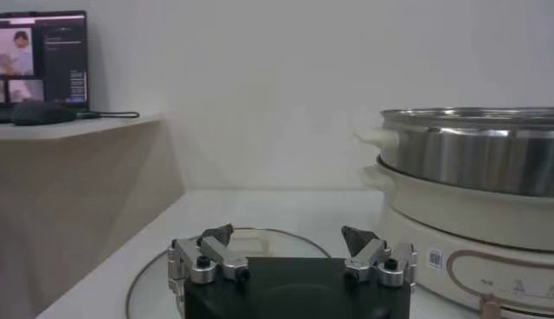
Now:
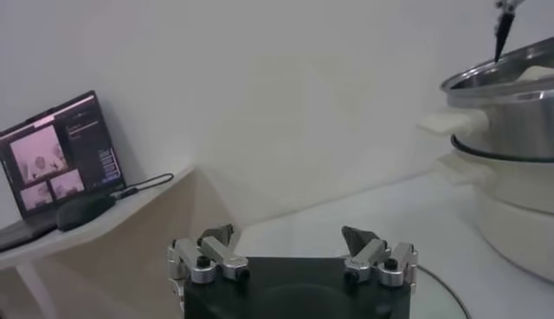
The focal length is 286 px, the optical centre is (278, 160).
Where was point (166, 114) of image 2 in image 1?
[150, 60]
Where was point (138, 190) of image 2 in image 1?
[100, 116]
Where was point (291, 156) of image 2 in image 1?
[252, 137]
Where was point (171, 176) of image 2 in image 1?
[137, 115]
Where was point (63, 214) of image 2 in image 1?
[22, 110]
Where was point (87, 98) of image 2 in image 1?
[77, 16]
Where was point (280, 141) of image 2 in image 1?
[246, 120]
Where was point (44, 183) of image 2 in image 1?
[2, 82]
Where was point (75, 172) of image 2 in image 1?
[40, 82]
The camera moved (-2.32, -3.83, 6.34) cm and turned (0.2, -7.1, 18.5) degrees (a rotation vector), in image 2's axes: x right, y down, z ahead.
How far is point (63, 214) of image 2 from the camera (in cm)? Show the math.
Match in image 1: (22, 110)
Lens distortion: small
Without the rotation = (22, 110) rotated by (-0.2, 7.1, -18.5) degrees = (77, 186)
Parallax in y = 186 - 214 = -28 px
Pixels from centre = 186 - 160 = 26 px
Depth = (focal length * move down - pixels from centre * move ahead) / parallax = (286 * (-3.83) - 26 * 6.34) / (-28) = (-1095.38 - 164.84) / (-28) = -1260.22 / (-28) = 45.0 cm
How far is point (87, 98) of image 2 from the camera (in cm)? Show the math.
Match in image 1: (77, 16)
Lens distortion: small
Without the rotation = (77, 16) rotated by (-0.2, 7.1, -18.5) degrees = (95, 89)
Parallax in y = 89 - 98 = -9 px, too small to triangulate
Depth ~ 70.5 cm
